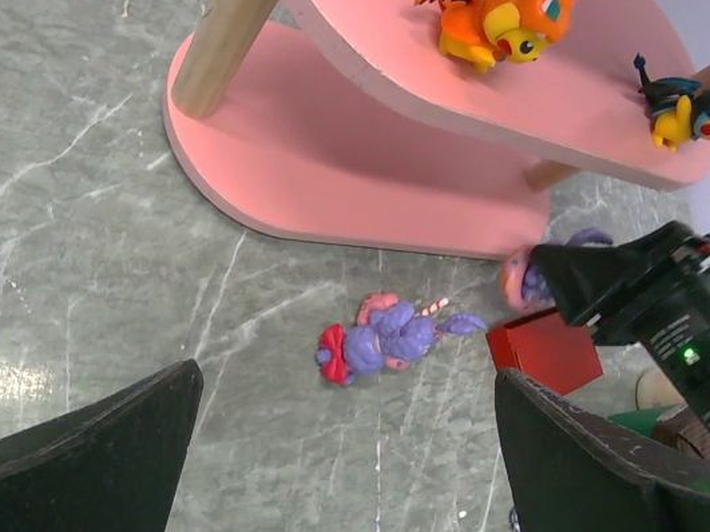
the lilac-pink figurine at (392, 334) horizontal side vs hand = right
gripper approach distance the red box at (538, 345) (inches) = 8.4
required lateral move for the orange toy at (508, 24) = right
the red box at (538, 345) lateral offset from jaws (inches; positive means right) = +6.6
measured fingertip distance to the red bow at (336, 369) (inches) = 9.1
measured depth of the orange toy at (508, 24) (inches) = 8.5
